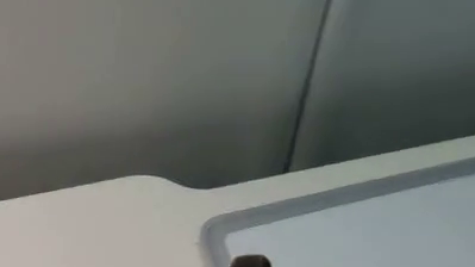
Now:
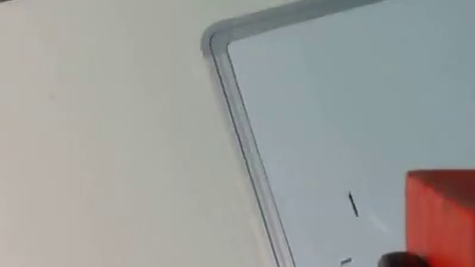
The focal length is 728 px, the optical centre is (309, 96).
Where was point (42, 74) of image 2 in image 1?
[44, 263]
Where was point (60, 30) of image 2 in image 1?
[64, 223]
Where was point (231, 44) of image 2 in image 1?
[229, 235]
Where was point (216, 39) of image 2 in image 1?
[213, 231]
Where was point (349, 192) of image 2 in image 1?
out of view
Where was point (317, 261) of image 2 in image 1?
out of view
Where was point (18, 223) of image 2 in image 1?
out of view
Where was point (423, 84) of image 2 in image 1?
out of view
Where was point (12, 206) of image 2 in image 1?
out of view
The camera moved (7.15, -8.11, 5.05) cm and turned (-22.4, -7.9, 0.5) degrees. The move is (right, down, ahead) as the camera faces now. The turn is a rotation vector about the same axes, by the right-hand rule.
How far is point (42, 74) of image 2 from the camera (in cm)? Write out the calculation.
In image 1: (44, 263)
Lens distortion: small
With the camera's turn undone = (44, 263) rotated by (22.4, 7.9, -0.5) degrees = (157, -25)
Disparity in x = 157 - 42 = 115 px
Pixels from centre = 157 - 309 = -152 px
Depth = (focal length × move right - pixels from centre × move ahead) / disparity = (728 × 7.15 - (-152) × 5.05) / 115 = (5205.2 - (-767.6)) / 115 = 5972.8 / 115 = 51.9 cm
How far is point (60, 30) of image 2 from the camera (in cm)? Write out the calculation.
In image 1: (64, 223)
Lens distortion: small
With the camera's turn undone = (64, 223) rotated by (22.4, 7.9, -0.5) degrees = (171, -64)
Disparity in x = 171 - 60 = 111 px
Pixels from centre = 171 - 309 = -138 px
Depth = (focal length × move right - pixels from centre × move ahead) / disparity = (728 × 7.15 - (-138) × 5.05) / 111 = (5205.2 - (-696.9)) / 111 = 5902.1 / 111 = 53.2 cm
